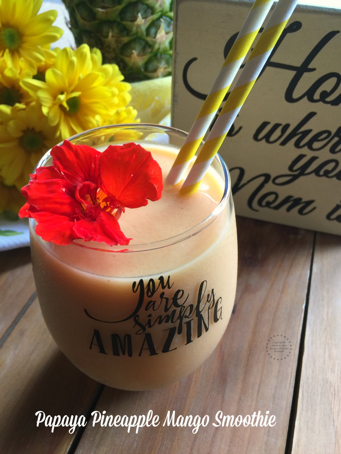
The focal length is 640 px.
(1) How far does the camera sit from the red nasturtium flower @ (90, 192)? Roughly is fine.
Solution: 237 mm.
(2) Check: the glass rim @ (167, 240) nearer than 120 mm to camera? True or false?
Solution: False.
(3) What's the z-distance of the spot at pixel (199, 288) from the camera? Roughly is fine.
Solution: 243 mm.
(4) What is the depth value of the red flower petal @ (130, 174)? Roughly is fine.
Solution: 237 mm.
(5) Straight-line distance, the red nasturtium flower @ (90, 192) to the spot at pixel (199, 288)? Roughly is fine.
Solution: 55 mm.
(6) Can you tell me whether the spot at pixel (269, 219) or the spot at pixel (272, 340) is closer to the camera?
Solution: The spot at pixel (272, 340).
(7) How far does the camera sit from the yellow chrysanthemum flower @ (80, 91)? Roughly is fine.
Solution: 336 mm.
